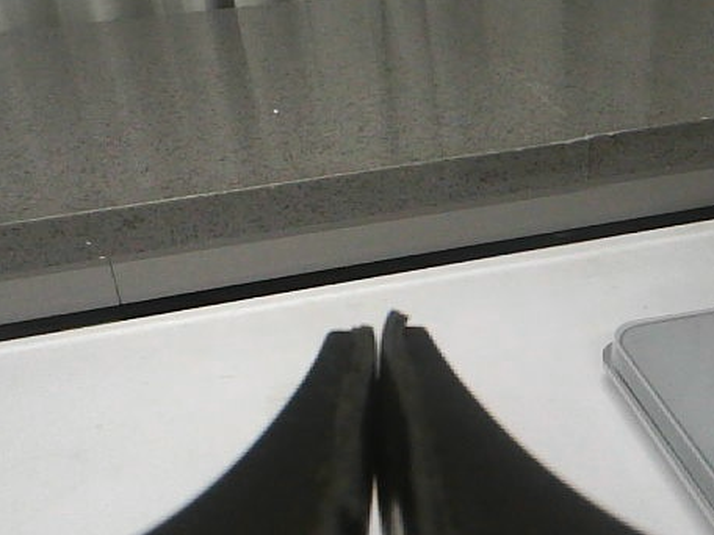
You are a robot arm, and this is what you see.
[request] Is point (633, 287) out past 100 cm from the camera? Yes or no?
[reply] no
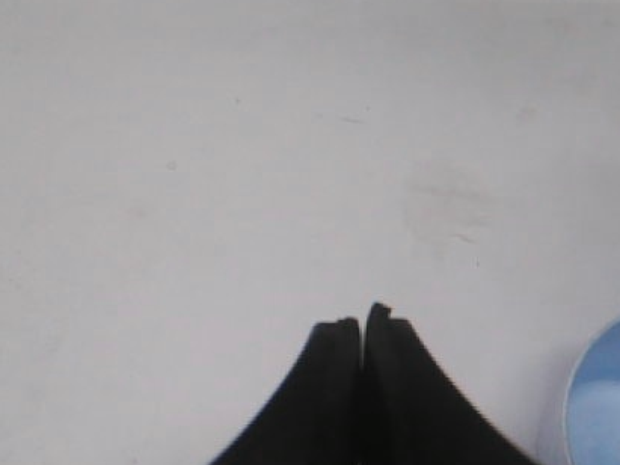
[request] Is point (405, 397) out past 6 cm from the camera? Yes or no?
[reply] yes
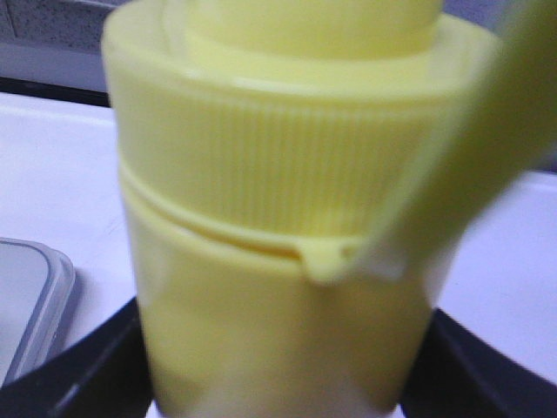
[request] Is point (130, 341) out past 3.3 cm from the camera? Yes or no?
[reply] yes
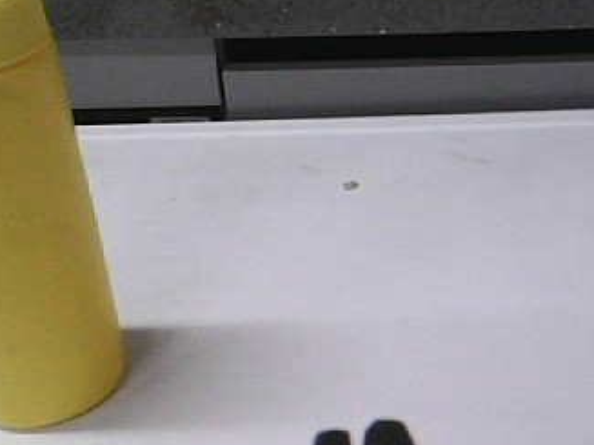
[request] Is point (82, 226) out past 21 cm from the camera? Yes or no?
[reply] yes
